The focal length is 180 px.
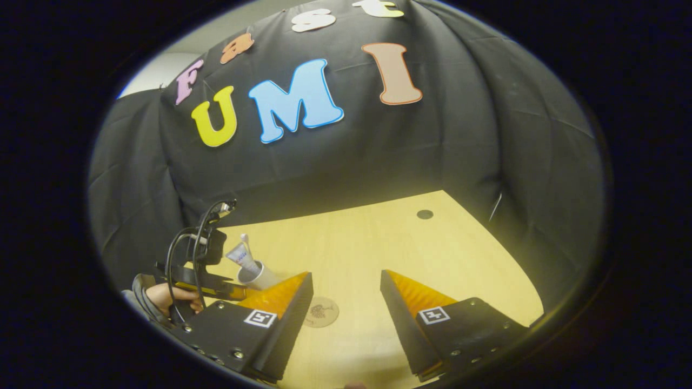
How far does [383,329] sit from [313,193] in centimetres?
58.1

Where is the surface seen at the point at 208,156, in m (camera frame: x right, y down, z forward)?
(-0.690, -0.243, 0.639)

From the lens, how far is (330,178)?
647 millimetres

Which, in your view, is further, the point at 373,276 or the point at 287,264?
the point at 287,264

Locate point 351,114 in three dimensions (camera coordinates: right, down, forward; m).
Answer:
(0.015, -0.324, 0.521)

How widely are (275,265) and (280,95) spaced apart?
0.661 m

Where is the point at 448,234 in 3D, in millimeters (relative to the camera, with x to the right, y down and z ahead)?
(281, 108, 412)

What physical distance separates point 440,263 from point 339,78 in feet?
2.286

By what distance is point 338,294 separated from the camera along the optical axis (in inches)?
12.71

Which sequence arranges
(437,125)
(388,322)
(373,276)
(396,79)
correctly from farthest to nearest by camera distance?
1. (437,125)
2. (396,79)
3. (373,276)
4. (388,322)

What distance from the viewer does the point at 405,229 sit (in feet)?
1.588

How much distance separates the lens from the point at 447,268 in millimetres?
312

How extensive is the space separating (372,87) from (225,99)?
65.3cm

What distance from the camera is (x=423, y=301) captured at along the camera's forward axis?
85 millimetres

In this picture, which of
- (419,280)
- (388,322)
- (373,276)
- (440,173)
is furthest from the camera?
(440,173)

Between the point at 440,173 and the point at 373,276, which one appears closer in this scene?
the point at 373,276

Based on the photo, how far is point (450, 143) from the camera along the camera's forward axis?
20.33 inches

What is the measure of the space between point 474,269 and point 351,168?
0.531 m

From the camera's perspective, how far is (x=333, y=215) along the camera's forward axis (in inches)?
25.66

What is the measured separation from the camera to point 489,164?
1.661ft

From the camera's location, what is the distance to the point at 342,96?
493mm

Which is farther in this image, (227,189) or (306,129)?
(227,189)

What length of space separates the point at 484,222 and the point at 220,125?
1351mm
